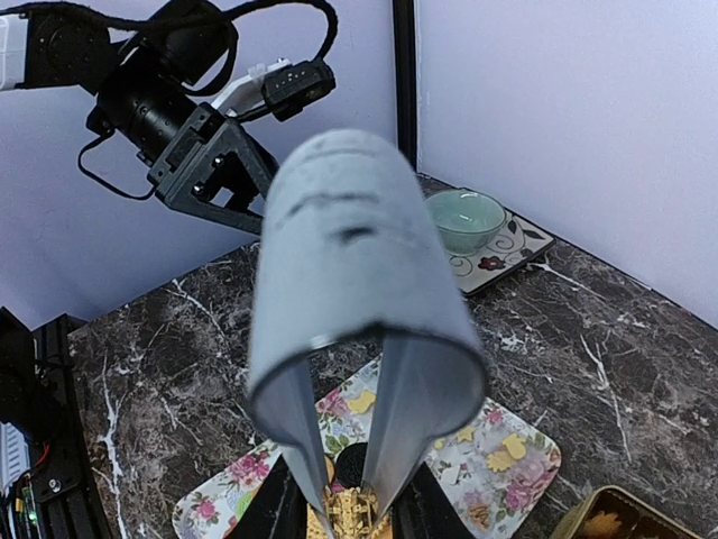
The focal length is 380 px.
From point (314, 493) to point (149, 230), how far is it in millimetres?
561

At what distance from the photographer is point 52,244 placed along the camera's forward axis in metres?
0.44

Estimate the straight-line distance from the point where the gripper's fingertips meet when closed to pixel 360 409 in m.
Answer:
0.27

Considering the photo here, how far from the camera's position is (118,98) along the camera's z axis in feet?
0.77

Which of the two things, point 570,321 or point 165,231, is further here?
point 165,231

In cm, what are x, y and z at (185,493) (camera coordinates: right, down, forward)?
(-15.0, 20.5, 29.2)

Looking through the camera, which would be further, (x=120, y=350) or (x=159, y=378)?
(x=120, y=350)

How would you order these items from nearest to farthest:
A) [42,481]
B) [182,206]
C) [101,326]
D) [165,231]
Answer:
[182,206], [42,481], [101,326], [165,231]

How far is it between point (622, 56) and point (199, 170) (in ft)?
1.75

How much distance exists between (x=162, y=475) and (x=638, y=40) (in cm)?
74.6

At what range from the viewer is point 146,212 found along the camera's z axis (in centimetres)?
51.8

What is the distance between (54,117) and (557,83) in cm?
70.5

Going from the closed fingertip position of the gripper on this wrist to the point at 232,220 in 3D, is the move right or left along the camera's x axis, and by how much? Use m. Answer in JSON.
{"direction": "left", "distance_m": 0.072}

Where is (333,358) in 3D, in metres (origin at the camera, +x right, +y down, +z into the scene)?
(-0.016, 0.097, 0.414)

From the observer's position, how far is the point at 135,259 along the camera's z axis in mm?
537

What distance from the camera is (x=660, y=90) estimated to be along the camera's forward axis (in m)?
0.35

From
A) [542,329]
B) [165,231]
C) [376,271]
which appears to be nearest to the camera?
[376,271]

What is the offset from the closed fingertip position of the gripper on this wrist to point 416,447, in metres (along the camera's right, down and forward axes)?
(0.011, -0.021, -0.032)

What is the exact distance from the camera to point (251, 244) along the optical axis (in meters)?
0.60

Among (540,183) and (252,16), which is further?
(540,183)

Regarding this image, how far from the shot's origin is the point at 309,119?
24.71 inches

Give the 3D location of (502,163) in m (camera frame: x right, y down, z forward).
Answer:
(0.271, -0.189, 0.627)

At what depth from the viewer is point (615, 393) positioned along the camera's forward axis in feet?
1.09

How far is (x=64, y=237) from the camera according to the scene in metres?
0.45

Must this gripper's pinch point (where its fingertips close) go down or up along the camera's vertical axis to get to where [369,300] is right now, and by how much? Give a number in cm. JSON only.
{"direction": "up", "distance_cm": 4.8}

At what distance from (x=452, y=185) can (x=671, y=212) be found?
429 millimetres

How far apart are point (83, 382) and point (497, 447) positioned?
1.569ft
